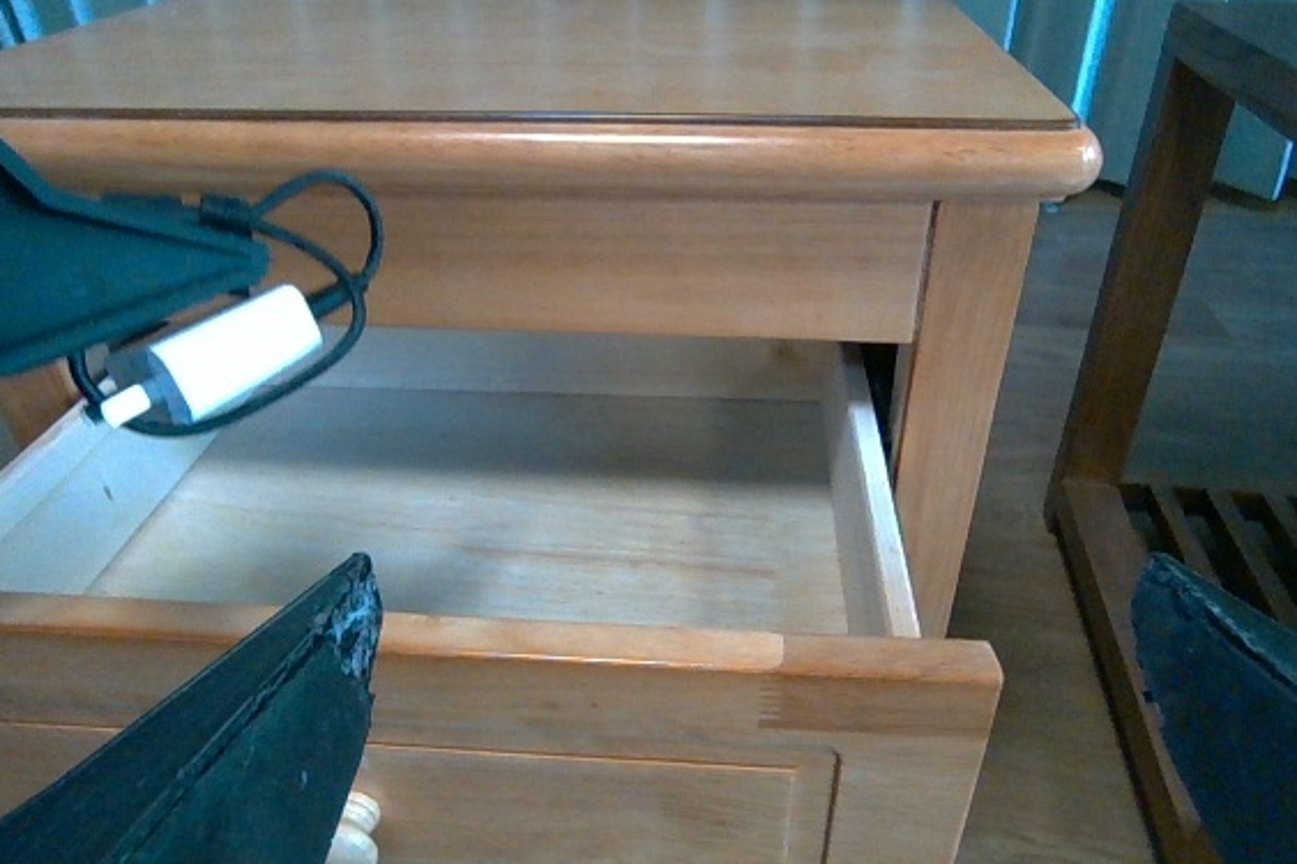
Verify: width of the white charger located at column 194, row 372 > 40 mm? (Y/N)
N
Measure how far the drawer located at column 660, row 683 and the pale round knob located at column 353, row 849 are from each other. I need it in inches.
It comes to 4.3 in.
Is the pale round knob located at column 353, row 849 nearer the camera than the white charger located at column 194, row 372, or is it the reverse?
The white charger.
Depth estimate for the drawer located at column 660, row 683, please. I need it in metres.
Somewhere near 0.241 m.
